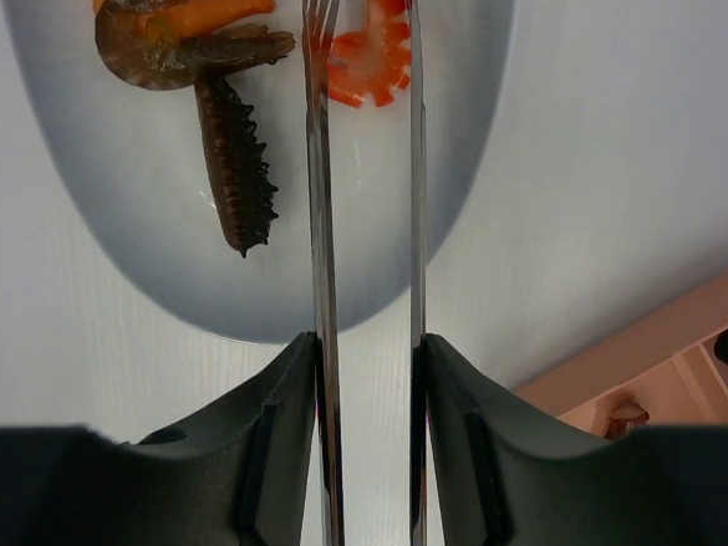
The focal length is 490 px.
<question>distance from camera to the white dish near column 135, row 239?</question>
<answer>~22.0 cm.</answer>
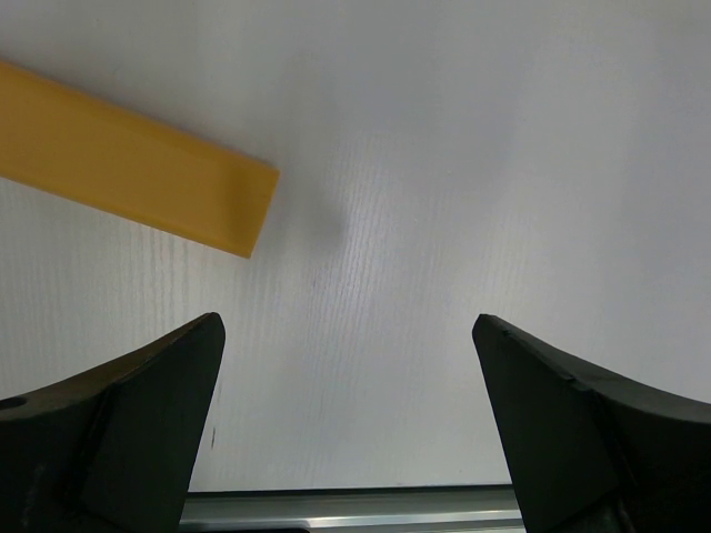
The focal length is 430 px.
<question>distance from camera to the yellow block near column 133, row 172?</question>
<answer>~21.7 cm.</answer>
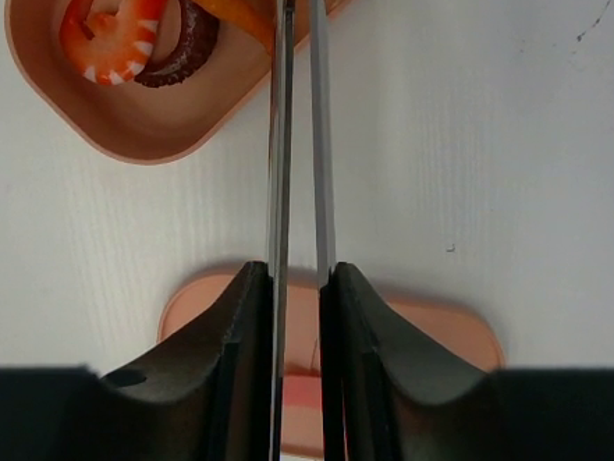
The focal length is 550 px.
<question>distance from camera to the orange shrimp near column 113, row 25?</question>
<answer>~23.7 cm.</answer>
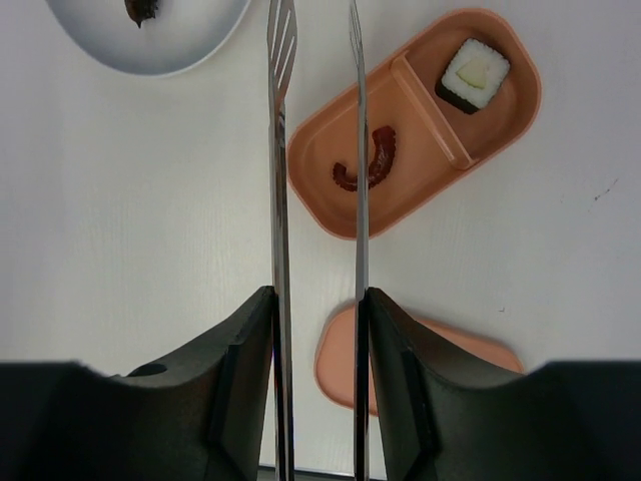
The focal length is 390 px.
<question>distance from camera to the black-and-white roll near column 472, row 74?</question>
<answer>~28.5 cm.</answer>
